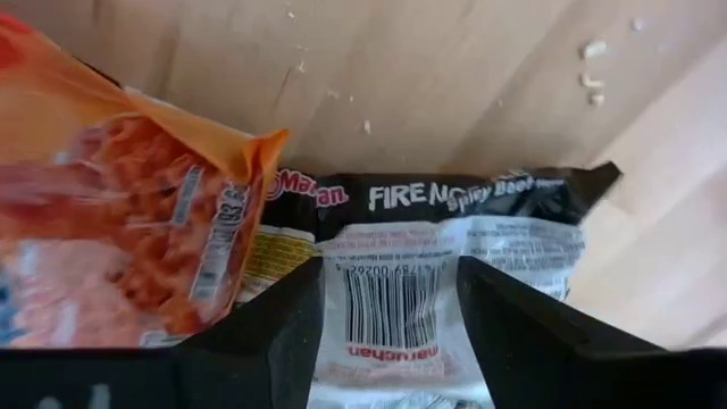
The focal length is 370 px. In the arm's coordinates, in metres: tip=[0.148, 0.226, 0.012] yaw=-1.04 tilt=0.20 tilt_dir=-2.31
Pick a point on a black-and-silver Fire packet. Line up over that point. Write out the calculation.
Black-and-silver Fire packet: pixel (454, 244)
Going straight down, the gripper lands at: (396, 268)
Gap right in the picture: about 0.016 m
Gap up in the picture: about 0.009 m
Picture right, in the arm's axes = (cos(yaw), sin(yaw)) = (cos(-1.04), sin(-1.04)) = (0.506, -0.862)
Picture up, in the arm's axes = (-sin(yaw), cos(yaw)) = (0.862, 0.506)
Move = gap right * picture right + gap up * picture up = 0.016 * (0.506, -0.862) + 0.009 * (0.862, 0.506) = (0.016, -0.009) m
New position = tip + move = (0.148, 0.226) + (0.016, -0.009) = (0.164, 0.217) m
Distance to move = sqrt(0.016^2 + (-0.009)^2) = 0.018 m
Lined up before the move (within 0.02 m)? 0.018 < 0.02, so yes
